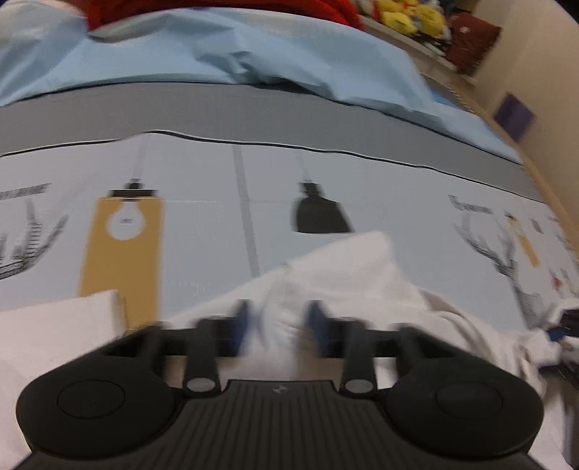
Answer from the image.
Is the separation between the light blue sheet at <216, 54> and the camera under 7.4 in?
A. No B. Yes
A.
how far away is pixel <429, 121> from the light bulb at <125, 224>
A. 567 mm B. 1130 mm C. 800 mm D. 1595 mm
A.
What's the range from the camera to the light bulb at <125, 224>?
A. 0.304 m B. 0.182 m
B.
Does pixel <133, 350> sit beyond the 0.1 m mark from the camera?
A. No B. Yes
A.
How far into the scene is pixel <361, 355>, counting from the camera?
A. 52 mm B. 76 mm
B.
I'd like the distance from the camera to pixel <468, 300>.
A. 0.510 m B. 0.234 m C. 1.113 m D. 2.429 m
B.
